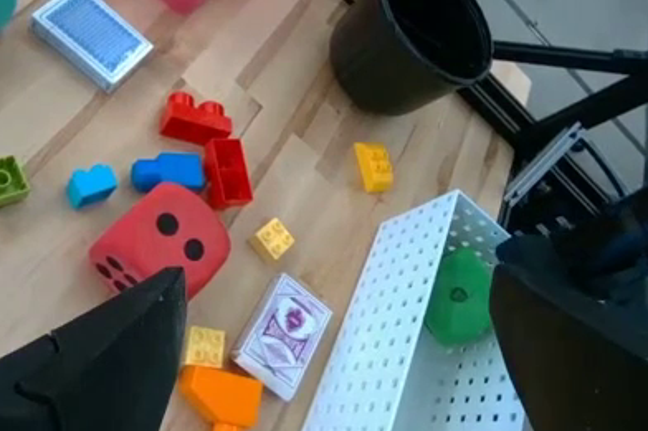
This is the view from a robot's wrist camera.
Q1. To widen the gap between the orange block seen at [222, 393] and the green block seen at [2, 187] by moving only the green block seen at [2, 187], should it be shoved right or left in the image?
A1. Left.

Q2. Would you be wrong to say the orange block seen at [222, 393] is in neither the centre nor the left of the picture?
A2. Yes.

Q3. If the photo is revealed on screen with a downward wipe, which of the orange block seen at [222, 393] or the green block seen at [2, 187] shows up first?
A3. The green block.

